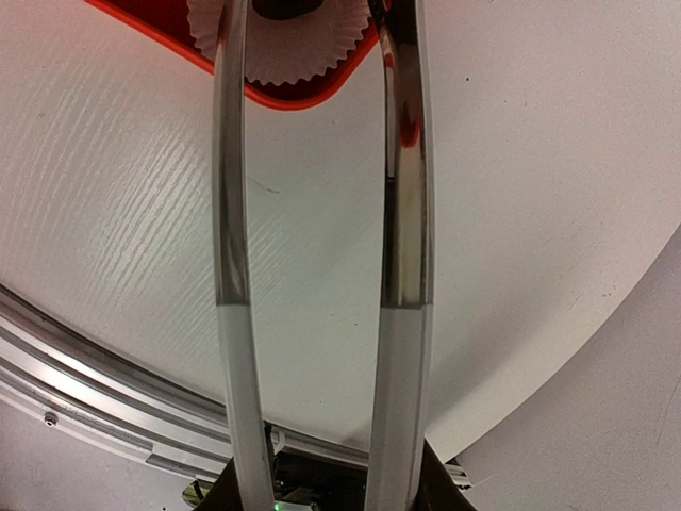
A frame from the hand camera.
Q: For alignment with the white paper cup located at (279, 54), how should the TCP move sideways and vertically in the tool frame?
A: 0.020 m to the left and 0.103 m up.
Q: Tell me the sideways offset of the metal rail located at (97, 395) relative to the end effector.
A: 0.163 m to the left.
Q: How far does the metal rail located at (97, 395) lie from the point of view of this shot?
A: 0.207 m.
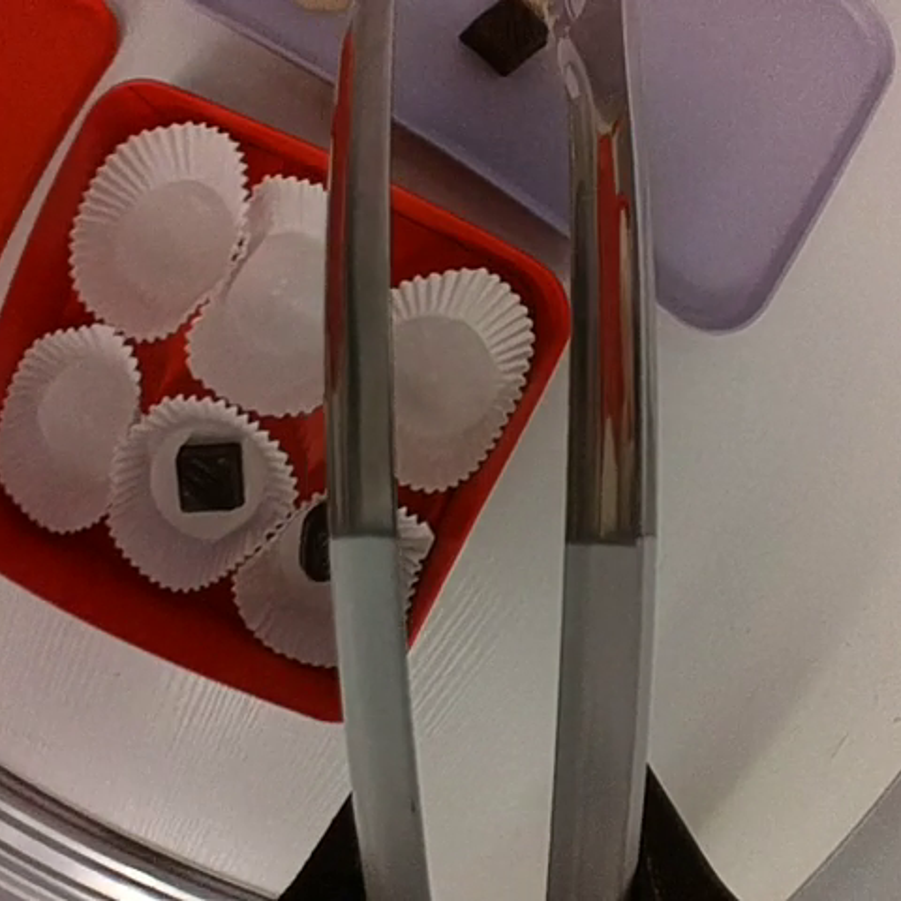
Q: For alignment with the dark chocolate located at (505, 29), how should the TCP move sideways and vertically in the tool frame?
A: 0.004 m to the right and 0.142 m up.
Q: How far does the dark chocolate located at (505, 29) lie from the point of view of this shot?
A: 0.221 m.
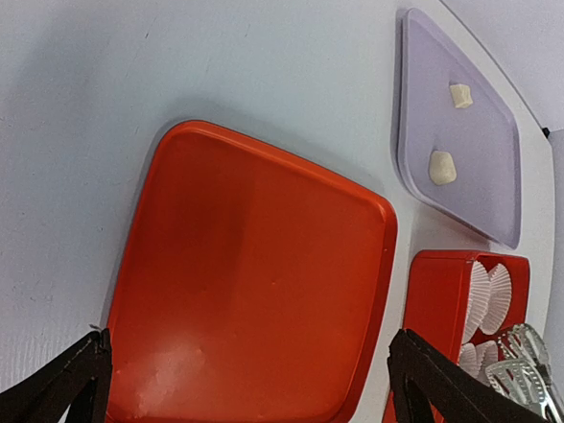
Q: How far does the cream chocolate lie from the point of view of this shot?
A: 0.269 m.
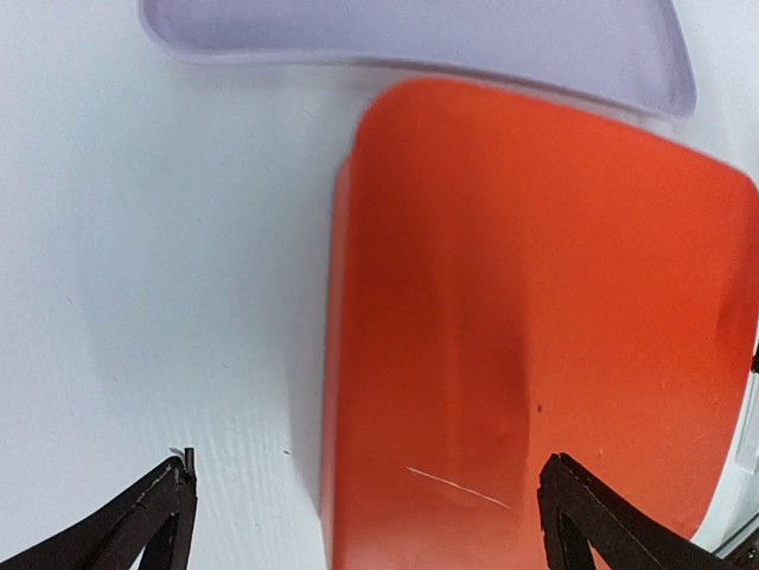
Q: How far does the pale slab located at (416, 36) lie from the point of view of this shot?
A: 0.153 m.
